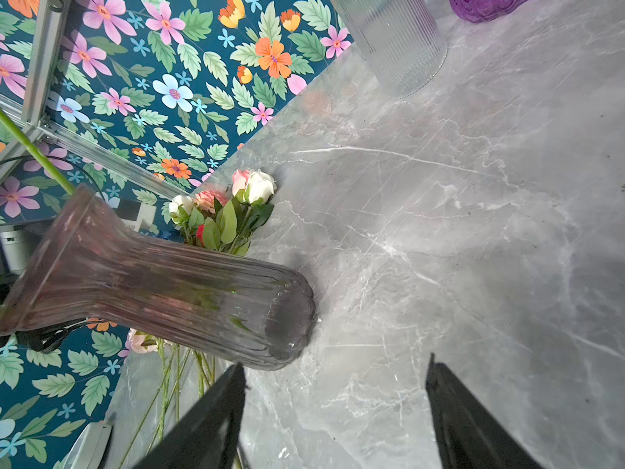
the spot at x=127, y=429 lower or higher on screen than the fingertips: lower
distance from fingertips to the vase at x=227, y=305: 0.164 meters
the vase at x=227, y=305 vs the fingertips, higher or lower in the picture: higher
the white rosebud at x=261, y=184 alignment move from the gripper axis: 0.116 meters to the left, 0.049 meters down
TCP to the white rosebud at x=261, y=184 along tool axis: 0.355 meters
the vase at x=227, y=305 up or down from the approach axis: down
